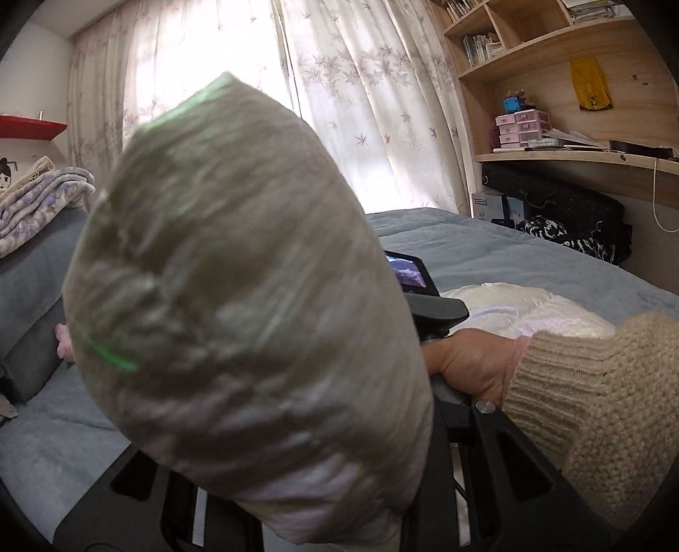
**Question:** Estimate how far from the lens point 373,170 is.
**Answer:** 1.60m

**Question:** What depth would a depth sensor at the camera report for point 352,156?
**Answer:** 1.57m

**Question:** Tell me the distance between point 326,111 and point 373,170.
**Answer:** 0.51m

